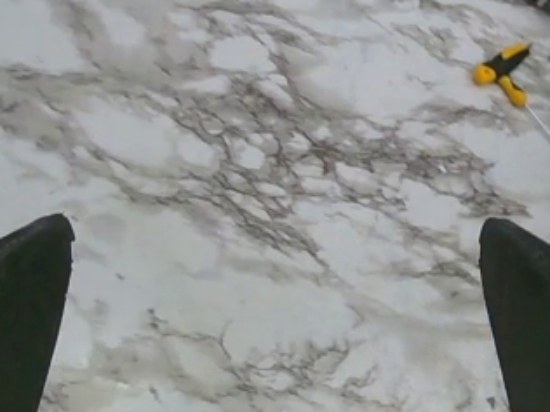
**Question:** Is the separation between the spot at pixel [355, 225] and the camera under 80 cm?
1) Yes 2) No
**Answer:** 1

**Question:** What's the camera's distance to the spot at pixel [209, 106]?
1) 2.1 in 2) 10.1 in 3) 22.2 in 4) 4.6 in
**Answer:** 3

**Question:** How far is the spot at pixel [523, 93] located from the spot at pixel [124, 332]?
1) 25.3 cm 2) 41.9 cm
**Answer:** 2

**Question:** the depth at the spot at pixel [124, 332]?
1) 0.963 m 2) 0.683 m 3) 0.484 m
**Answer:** 3

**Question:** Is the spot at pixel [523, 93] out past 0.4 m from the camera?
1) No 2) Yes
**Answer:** 2

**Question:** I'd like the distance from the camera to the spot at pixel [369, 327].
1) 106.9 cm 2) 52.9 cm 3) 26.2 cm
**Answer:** 2

